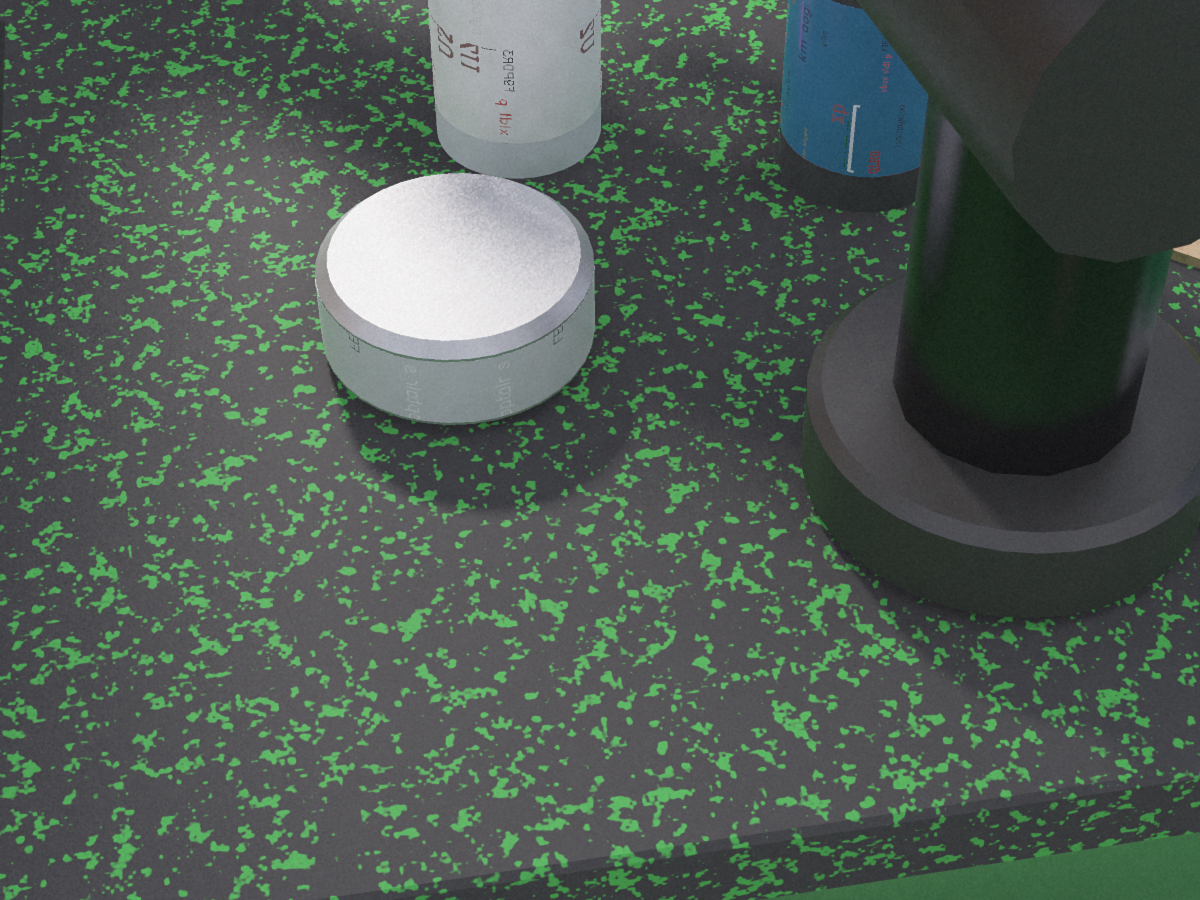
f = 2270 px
How far does the camera sit from the can @ (456, 298) in metres? Tell me briefly.
The depth of the can @ (456, 298) is 0.675m.
The spot at pixel (199, 335) vs the spot at pixel (972, 174): is the first one nearer the camera? Answer yes or no.
No
Between the spot at pixel (770, 238) and the spot at pixel (129, 753), which is at greater depth? Use a full sentence.
Of the spot at pixel (770, 238) and the spot at pixel (129, 753), the one with the larger depth is the spot at pixel (770, 238).
What's the range from the camera to the spot at pixel (908, 330) in metres? Use a full sentence.
In camera coordinates, the spot at pixel (908, 330) has a depth of 0.625m.
Depth-wise, which is further back, the spot at pixel (114, 223) or the spot at pixel (1095, 173)? Use a full sentence.
Depth comparison of the spot at pixel (114, 223) and the spot at pixel (1095, 173): the farther is the spot at pixel (114, 223).
